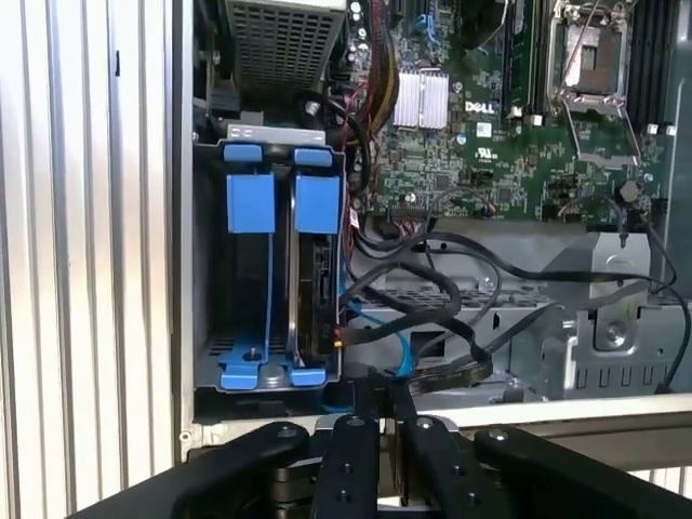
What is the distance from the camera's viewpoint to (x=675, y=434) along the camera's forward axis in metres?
0.237

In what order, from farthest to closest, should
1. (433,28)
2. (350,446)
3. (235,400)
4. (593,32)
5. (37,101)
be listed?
(593,32), (433,28), (37,101), (235,400), (350,446)

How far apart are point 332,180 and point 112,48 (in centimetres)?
23.7

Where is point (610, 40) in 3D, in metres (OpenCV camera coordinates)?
(0.235, -0.199, 0.375)

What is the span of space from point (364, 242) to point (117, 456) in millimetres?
255

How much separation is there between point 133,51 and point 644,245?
404mm

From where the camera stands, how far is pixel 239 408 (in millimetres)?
195

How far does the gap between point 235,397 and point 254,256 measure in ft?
0.499

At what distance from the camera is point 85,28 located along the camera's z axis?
0.310 m

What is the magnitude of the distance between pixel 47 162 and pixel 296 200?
231mm

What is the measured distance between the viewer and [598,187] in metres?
0.389

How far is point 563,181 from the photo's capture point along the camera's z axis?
378mm

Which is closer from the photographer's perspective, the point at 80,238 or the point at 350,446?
the point at 350,446

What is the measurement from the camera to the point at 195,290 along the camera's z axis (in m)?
0.193

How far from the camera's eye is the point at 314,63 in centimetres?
24.5

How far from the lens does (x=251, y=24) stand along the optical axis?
19.9cm

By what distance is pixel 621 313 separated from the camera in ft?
1.002

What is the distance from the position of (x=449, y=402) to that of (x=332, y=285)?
0.287ft

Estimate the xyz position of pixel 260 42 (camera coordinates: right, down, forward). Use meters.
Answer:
(-0.044, -0.115, 0.219)

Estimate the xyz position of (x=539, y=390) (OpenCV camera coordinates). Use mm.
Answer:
(116, 75, 255)

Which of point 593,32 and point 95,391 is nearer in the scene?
point 95,391

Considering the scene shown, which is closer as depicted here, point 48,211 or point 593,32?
point 48,211

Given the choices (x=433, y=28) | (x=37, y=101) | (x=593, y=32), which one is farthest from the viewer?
(x=593, y=32)
